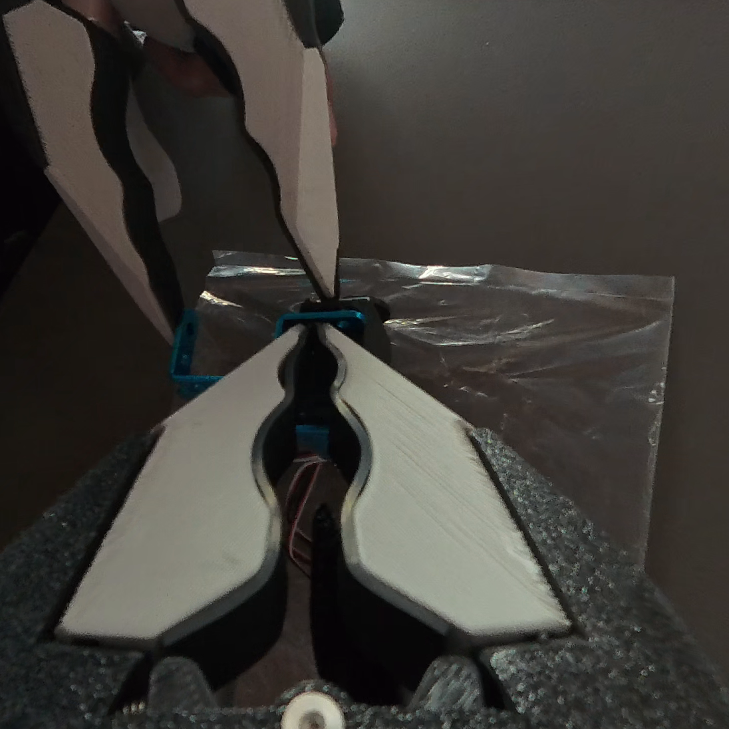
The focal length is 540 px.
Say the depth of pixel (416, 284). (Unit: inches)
8.2 in.
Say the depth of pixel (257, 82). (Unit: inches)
5.5 in.
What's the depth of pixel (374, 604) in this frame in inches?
2.7 in.
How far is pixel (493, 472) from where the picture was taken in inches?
3.5 in.
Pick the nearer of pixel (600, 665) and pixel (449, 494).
Pixel (600, 665).
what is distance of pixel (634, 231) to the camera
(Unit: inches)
7.7 in.
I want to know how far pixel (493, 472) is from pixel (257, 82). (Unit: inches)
4.6 in.
